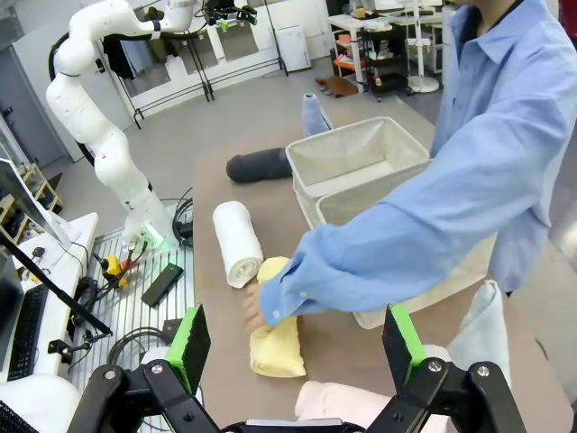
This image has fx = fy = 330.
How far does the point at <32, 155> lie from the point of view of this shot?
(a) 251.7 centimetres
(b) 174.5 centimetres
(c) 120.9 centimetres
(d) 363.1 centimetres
d
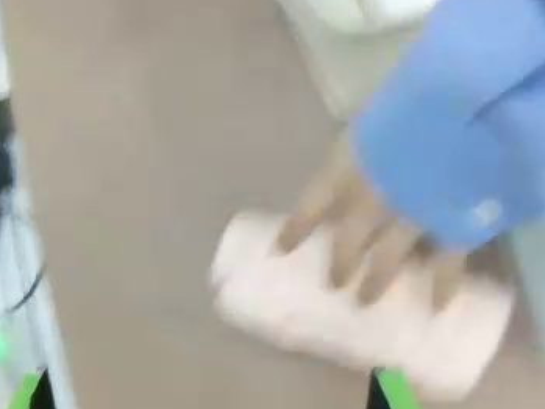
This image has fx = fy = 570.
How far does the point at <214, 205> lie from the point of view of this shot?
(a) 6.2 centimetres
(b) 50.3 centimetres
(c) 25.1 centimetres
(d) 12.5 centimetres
b
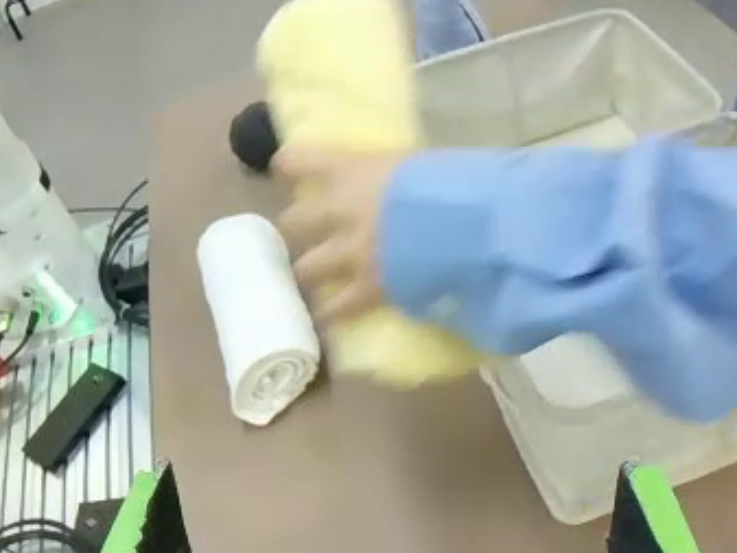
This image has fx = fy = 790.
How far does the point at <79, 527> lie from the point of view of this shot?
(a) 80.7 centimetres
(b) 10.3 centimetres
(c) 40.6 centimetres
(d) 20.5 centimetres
a
